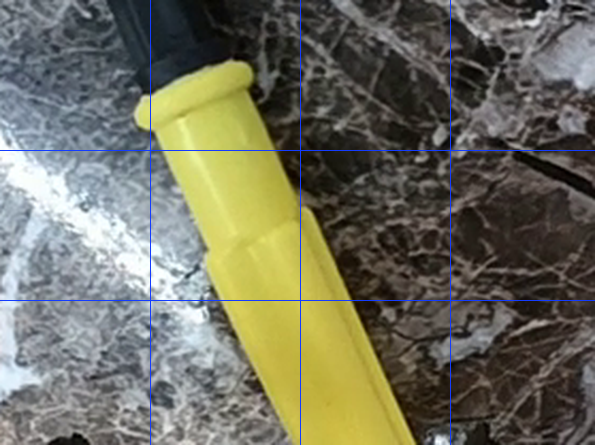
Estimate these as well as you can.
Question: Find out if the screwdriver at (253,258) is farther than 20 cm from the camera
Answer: Nope.

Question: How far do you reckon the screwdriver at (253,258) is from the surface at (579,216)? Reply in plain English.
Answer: The segment joining the screwdriver at (253,258) and the surface at (579,216) has a length of 5.3 cm.

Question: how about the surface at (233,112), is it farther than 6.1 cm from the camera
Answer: Yep.

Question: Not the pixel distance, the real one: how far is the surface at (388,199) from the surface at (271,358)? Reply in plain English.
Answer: The Euclidean distance from the surface at (388,199) to the surface at (271,358) measures 3.2 cm.

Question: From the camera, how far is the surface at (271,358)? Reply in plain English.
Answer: Seen from the camera, the surface at (271,358) lies at a depth of 11.2 cm.

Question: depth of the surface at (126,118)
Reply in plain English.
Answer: The z-distance from the camera to the surface at (126,118) is 12.3 cm.

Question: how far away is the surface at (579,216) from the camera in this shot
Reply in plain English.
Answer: The camera is separated from the surface at (579,216) by 11.4 cm.

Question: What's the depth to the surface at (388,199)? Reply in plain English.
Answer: The surface at (388,199) appears at a camera distance of 11.8 cm.

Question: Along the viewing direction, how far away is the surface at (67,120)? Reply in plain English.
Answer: In camera coordinates, the surface at (67,120) has a depth of 12.5 cm.

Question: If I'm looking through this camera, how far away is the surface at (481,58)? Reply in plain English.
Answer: The surface at (481,58) is at a depth of 11.1 cm.

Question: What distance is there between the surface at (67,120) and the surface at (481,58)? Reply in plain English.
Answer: Straight-line distance, the surface at (67,120) to the surface at (481,58): 7.2 cm.

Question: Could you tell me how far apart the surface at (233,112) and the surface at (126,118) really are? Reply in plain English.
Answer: The segment joining the surface at (233,112) and the surface at (126,118) has a length of 2.7 cm.

